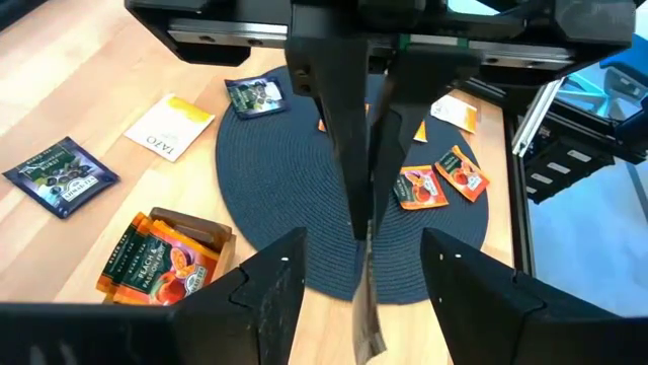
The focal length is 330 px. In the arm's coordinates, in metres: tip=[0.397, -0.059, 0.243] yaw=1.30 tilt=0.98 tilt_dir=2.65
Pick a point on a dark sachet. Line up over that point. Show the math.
Dark sachet: at (62, 176)
Going straight down, the gripper lands at: (257, 349)
Error right in the picture ≈ -0.216 m
Error up in the picture ≈ 0.148 m
Picture right, in the arm's axes = (cos(yaw), sin(yaw)) = (cos(1.30), sin(1.30)) = (0.267, 0.964)
Picture up, in the arm's axes = (-sin(yaw), cos(yaw)) = (-0.964, 0.267)
Move = error right × picture right + error up × picture up = -0.216 × (0.267, 0.964) + 0.148 × (-0.964, 0.267) = (-0.200, -0.169) m
New position = tip + move = (0.397, -0.059) + (-0.200, -0.169) = (0.197, -0.228) m
Length of the move = √((-0.200)² + (-0.169)²) = 0.262 m
Lined up before moving (within 0.02 m)? 0.262 ≥ 0.02, so no
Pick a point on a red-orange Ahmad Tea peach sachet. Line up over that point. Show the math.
Red-orange Ahmad Tea peach sachet: at (458, 168)
Going straight down, the gripper lands at: (257, 349)
Error right in the picture ≈ 0.263 m
Error up in the picture ≈ 0.250 m
Picture right, in the arm's axes = (cos(yaw), sin(yaw)) = (cos(1.30), sin(1.30)) = (0.267, 0.964)
Picture up, in the arm's axes = (-sin(yaw), cos(yaw)) = (-0.964, 0.267)
Move = error right × picture right + error up × picture up = 0.263 × (0.267, 0.964) + 0.250 × (-0.964, 0.267) = (-0.171, 0.320) m
New position = tip + move = (0.397, -0.059) + (-0.171, 0.320) = (0.226, 0.261) m
Length of the move = √((-0.171)² + 0.320²) = 0.363 m
Lined up before moving (within 0.02 m)? 0.363 ≥ 0.02, so no
